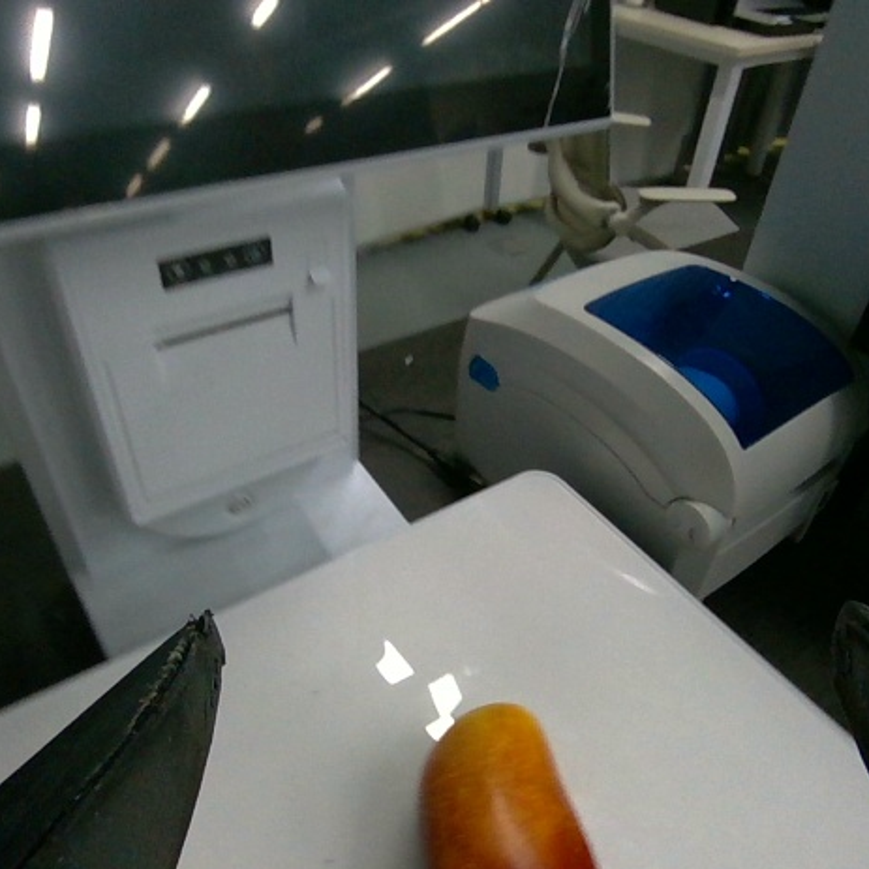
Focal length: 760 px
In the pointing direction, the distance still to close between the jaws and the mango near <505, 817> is 0.09 m.
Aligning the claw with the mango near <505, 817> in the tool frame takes 0.01 m to the right and 0.17 m down.
